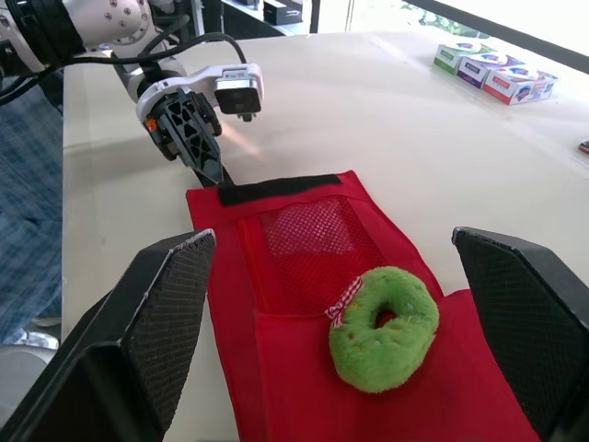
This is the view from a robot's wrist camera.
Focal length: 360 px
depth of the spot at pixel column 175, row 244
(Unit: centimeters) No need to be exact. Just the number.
8

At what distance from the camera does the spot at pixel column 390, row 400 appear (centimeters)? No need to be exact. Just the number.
21

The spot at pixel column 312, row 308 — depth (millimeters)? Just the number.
262

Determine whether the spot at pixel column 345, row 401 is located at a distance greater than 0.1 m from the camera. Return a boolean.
true

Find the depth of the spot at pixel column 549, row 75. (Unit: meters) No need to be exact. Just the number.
0.55

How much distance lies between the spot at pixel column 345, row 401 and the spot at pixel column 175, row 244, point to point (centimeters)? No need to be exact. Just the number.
17

